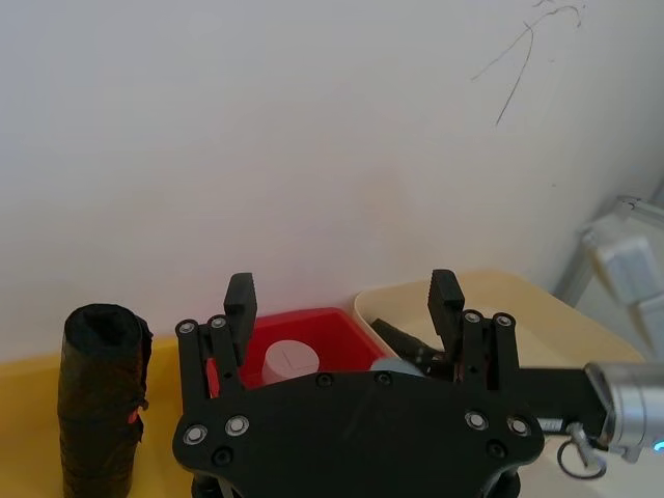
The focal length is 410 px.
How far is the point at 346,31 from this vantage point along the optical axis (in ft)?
1.10

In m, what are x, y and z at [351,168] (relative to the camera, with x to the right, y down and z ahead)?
(0.020, -0.083, 0.414)

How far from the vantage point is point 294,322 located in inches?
17.68

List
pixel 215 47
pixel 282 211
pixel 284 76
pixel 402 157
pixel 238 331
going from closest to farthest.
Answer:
pixel 238 331 < pixel 215 47 < pixel 284 76 < pixel 282 211 < pixel 402 157

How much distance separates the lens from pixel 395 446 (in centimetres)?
9.8

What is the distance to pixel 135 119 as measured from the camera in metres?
0.28

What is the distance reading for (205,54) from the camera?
0.930ft

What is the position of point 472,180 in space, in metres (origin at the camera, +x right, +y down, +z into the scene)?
(0.188, -0.093, 0.542)

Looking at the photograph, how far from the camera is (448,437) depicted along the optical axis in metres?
0.10

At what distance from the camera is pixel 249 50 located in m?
0.30

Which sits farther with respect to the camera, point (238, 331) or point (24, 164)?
point (24, 164)

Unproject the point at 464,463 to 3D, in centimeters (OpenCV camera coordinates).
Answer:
(3.1, 5.0, 9.4)

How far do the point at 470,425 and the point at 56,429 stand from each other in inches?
14.24

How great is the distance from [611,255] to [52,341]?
15.28 inches

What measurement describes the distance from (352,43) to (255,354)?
314 millimetres

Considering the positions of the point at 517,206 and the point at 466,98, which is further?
the point at 517,206

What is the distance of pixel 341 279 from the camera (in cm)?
48.7

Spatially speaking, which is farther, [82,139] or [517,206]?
[517,206]

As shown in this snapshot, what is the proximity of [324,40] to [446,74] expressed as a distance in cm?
15.5

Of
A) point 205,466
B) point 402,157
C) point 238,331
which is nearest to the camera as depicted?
point 205,466

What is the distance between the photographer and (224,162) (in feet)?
1.08

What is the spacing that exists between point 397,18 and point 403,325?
1.316 feet

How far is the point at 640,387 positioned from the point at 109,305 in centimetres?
35.4
